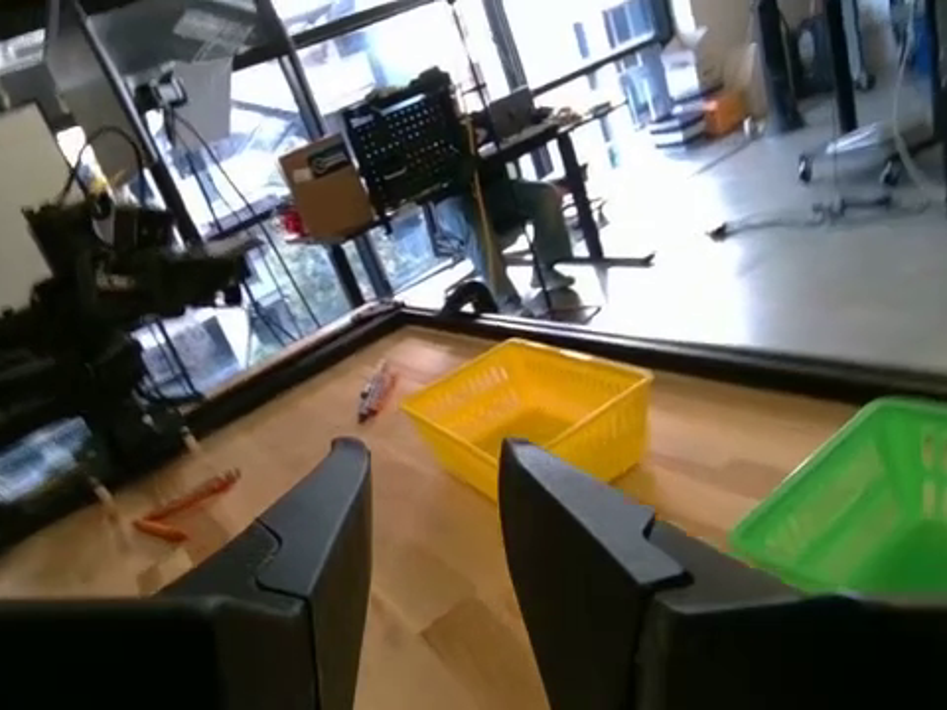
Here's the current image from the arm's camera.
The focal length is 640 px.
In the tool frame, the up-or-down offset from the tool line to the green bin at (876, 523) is 110mm down.
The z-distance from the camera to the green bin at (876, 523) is 275mm.
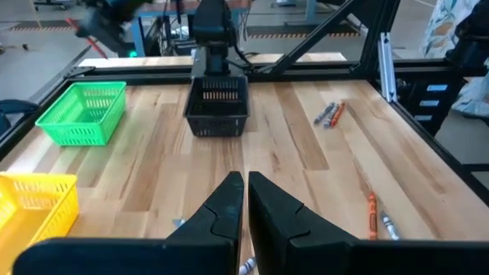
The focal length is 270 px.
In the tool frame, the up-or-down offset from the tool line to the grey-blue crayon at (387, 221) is 160mm down.
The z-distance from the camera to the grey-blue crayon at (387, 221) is 341mm.
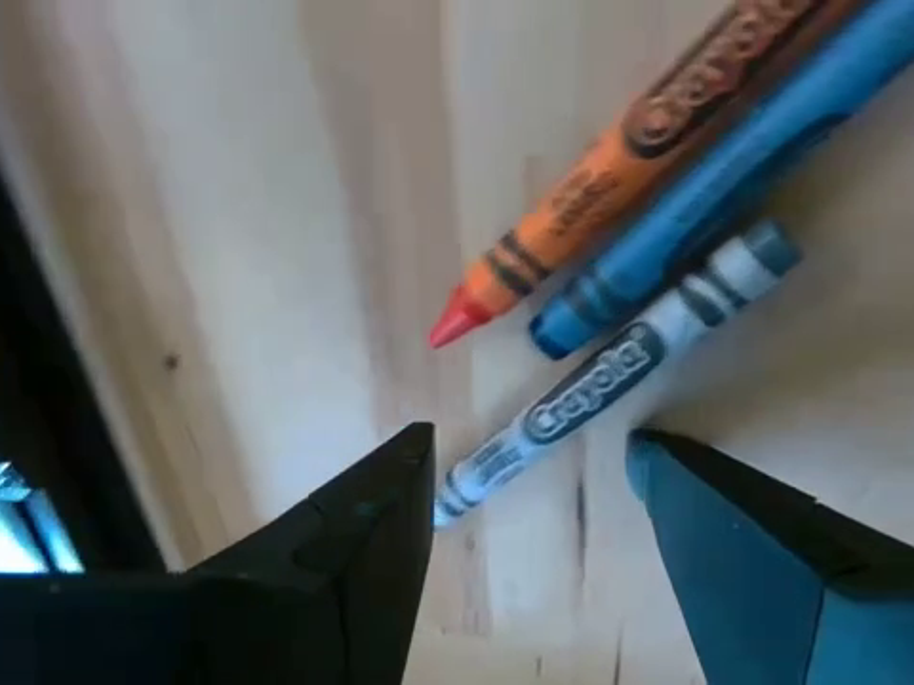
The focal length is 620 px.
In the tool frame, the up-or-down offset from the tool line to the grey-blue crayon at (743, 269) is 37mm up.
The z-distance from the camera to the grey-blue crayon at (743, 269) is 81mm.
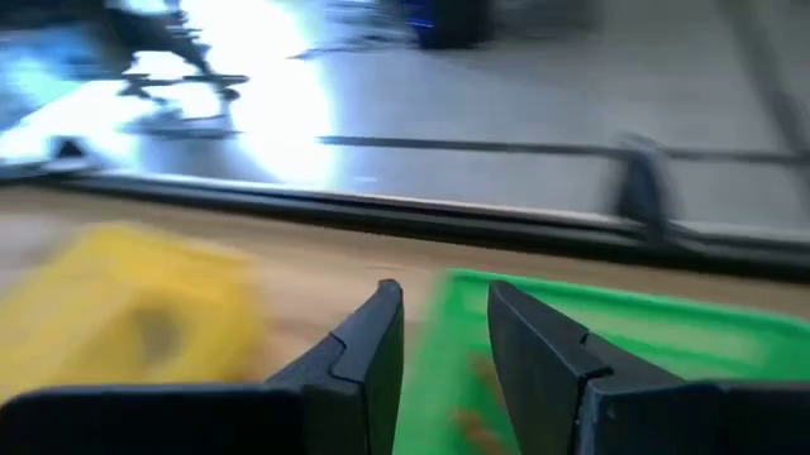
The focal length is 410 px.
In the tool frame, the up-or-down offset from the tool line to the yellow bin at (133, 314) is 110mm down.
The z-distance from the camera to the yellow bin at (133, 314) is 299mm.
